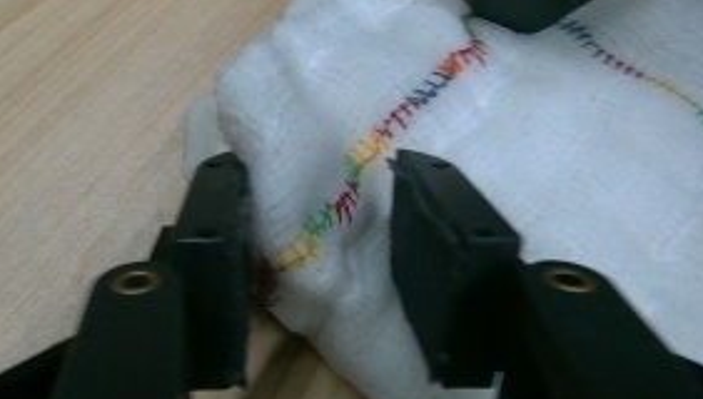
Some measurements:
Q: What distance separates point column 13, row 290 from the camera? Answer in mm.
A: 96
Q: What's the straight distance from the white cloth at column 554, row 163 over to point column 367, row 355? Answer in mm.
A: 51
Q: Hey, which is nearer the camera, the white cloth at column 554, row 163 or point column 459, row 208?
A: point column 459, row 208
Q: How far into the scene is point column 180, row 188, counting from the camera? Answer in mm.
A: 111
Q: If I'm looking through this camera, how far away is point column 430, row 340? Answer in mm.
A: 80
Q: Camera-to-point column 245, row 123 range? Answer in mm.
A: 89
Q: What's the distance to point column 270, row 288 from the camera position? Answer in mm.
A: 91
Q: What's the range from the camera to point column 367, row 355? Answer in mm.
A: 90
